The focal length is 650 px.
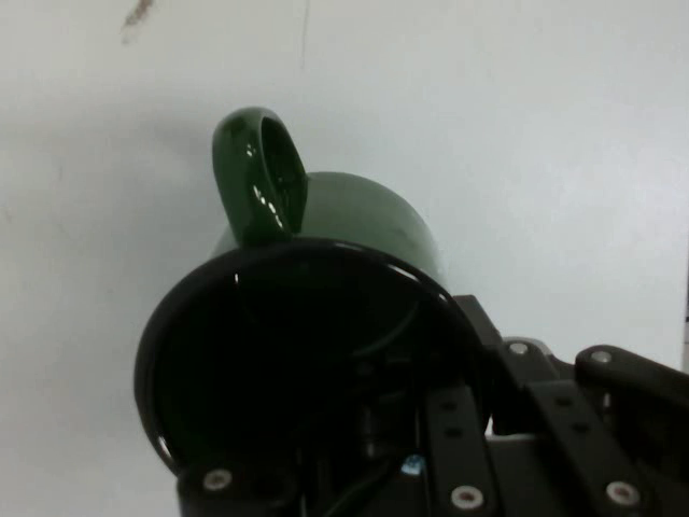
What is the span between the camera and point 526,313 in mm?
286

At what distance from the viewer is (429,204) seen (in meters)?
0.28

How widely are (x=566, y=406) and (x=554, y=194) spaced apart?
0.18 m

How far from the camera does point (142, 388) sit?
6.07 inches

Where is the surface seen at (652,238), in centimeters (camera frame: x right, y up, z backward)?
(13.1, 0.8, -28.1)

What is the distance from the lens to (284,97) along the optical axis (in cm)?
27.5

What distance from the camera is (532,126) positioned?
27.5cm

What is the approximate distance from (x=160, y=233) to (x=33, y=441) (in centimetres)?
11.3

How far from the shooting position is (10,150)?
0.918ft

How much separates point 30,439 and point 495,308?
0.22 m

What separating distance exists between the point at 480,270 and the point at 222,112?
130mm

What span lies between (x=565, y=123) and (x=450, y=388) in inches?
7.12

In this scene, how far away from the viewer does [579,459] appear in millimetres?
101

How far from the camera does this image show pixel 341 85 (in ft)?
0.90

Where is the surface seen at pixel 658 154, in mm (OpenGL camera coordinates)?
(131, 43, -276)

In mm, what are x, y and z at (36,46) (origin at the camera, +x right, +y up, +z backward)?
(-129, 88, -274)

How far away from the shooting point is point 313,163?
27.9 cm

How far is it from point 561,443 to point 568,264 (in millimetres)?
190
